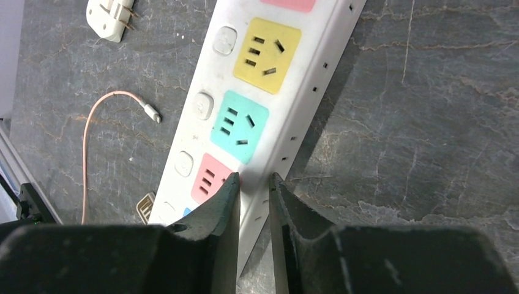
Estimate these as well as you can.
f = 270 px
**What sign is the white USB block at (x=109, y=12)'s horizontal offset from centre if rightward counts as positive, negative or positive? Return JSON.**
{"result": "negative"}

**From the camera's view, is it false that the white USB block at (x=109, y=12) is to the right of the gripper? Return JSON.**
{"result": "yes"}

